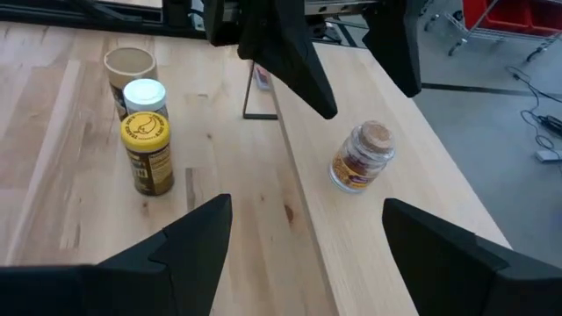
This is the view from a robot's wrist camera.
Question: Forward gap along the gripper's axis between gripper tips and the yellow-lidded jar at (145,126)?
Answer: about 194 mm

Question: Forward gap along the gripper's axis between gripper tips and the small jar at (365,153)?
Answer: about 119 mm

Question: Forward gap along the gripper's axis between gripper tips and the cork stopper?
Answer: about 125 mm

Question: Identify whether the small jar at (365,153) is left or right of the gripper in the image.
Answer: right

Question: With respect to the gripper, is the yellow-lidded jar at (145,126) located on the left or on the right?
Answer: left

Question: How far sideways must you move the gripper to be aligned with the cork stopper?
Answer: right: 64 mm

